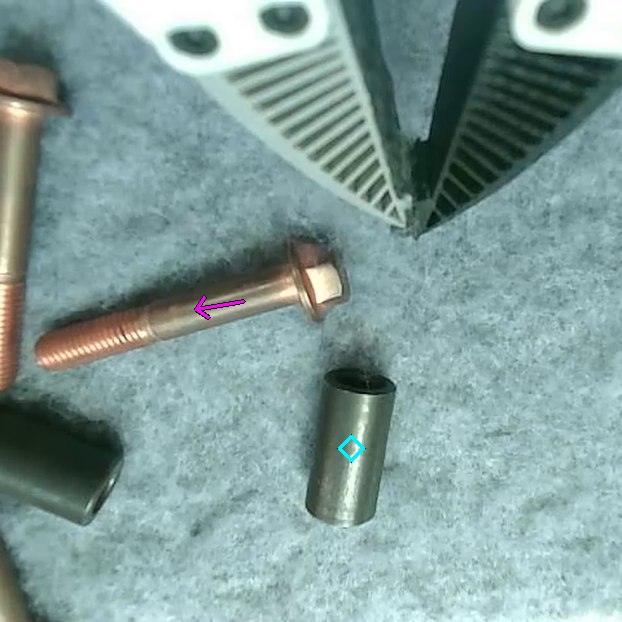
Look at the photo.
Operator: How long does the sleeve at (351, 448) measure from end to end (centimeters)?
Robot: 3.7 centimetres
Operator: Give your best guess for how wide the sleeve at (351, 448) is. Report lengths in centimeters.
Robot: 1.7 centimetres
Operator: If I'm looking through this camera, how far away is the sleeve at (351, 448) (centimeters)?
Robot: 13.6 centimetres
